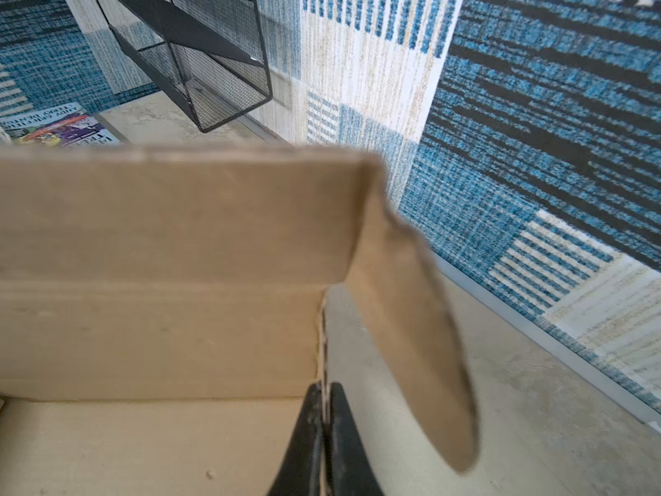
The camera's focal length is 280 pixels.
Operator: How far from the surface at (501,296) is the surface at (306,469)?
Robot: A straight line from the surface at (306,469) to the surface at (501,296) would be 37.0 centimeters long.
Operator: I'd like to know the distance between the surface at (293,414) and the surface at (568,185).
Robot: The distance of the surface at (293,414) from the surface at (568,185) is about 30.9 centimeters.
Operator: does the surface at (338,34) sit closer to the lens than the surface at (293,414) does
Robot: No.
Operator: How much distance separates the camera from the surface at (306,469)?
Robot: The surface at (306,469) lies at roughly 6.2 centimeters from the camera.
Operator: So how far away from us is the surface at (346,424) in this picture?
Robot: The camera is separated from the surface at (346,424) by 7.3 centimeters.
